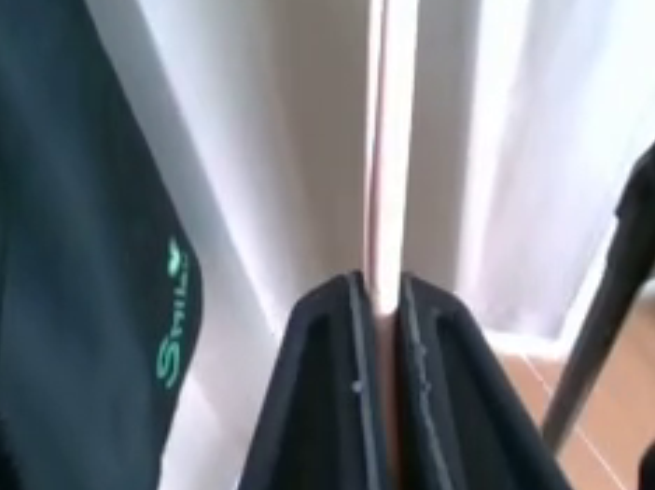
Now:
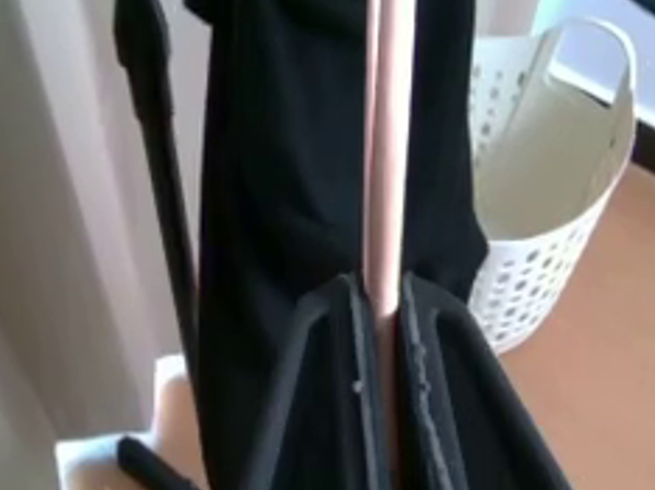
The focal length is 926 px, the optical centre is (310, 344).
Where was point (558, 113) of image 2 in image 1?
out of view
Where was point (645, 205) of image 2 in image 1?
out of view
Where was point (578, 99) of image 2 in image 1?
out of view
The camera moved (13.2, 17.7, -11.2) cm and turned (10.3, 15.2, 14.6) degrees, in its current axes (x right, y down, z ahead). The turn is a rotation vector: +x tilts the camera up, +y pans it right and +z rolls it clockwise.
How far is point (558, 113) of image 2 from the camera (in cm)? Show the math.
In image 1: out of view, so can't triangulate
Depth by eye ≈ 138.2 cm
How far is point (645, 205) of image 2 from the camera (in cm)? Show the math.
In image 1: out of view, so can't triangulate
Depth by eye ≈ 161.7 cm
